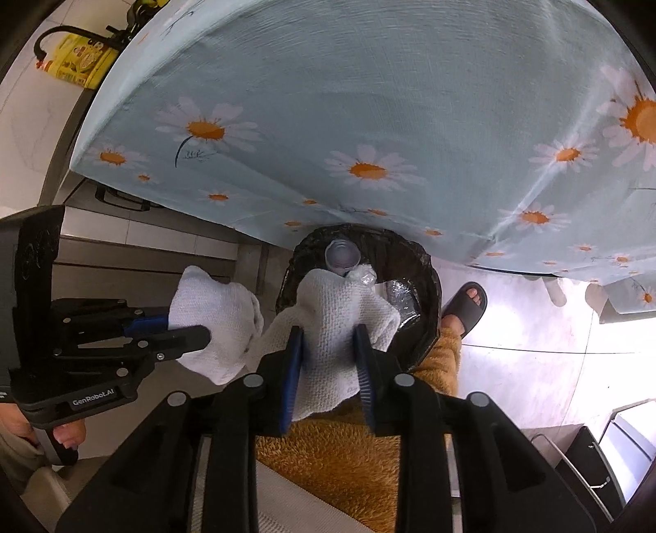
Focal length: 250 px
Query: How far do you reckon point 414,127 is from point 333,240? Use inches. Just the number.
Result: 12.1
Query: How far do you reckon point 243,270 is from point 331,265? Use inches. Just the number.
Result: 30.2
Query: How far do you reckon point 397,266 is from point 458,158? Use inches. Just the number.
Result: 11.8
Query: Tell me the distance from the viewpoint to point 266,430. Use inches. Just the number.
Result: 2.5
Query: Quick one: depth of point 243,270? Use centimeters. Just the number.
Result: 108.3
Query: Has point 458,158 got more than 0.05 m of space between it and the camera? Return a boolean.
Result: True
